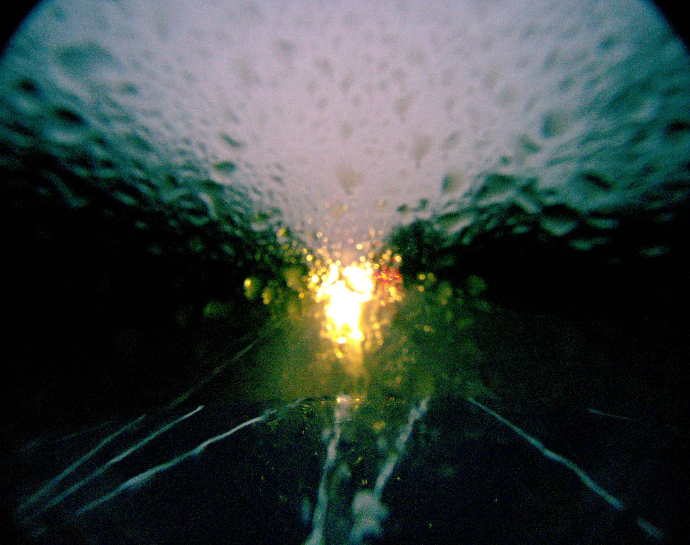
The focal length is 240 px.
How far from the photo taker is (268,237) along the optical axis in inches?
1459

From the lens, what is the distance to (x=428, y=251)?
28.5 metres

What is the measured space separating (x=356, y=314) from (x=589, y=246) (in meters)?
10.3

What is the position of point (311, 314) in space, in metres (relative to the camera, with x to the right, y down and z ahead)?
(-1.37, 1.55, 9.49)

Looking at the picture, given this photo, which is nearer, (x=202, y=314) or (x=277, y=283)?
(x=202, y=314)

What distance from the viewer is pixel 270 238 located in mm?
40956

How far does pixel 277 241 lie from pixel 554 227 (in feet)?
121

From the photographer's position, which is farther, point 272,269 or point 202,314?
point 272,269

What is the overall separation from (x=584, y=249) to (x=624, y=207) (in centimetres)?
205

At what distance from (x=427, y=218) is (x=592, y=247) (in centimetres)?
3567

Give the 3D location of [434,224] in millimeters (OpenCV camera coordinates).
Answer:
(13888, -8017, 38274)

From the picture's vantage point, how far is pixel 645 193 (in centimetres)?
952

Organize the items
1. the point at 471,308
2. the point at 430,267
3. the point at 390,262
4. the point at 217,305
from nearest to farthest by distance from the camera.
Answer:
1. the point at 471,308
2. the point at 217,305
3. the point at 430,267
4. the point at 390,262

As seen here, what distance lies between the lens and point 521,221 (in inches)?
575

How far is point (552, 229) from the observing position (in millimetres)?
12717

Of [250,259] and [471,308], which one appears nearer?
[471,308]

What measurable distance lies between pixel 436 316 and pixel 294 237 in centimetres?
7187

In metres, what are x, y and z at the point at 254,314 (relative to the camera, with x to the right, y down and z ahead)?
(-4.02, 1.71, 10.54)

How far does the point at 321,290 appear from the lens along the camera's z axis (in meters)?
23.4

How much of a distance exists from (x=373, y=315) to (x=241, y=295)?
12702mm

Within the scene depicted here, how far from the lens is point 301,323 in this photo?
809cm

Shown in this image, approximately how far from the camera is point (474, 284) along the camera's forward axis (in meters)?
17.8

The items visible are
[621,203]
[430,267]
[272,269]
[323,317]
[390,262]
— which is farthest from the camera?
[390,262]
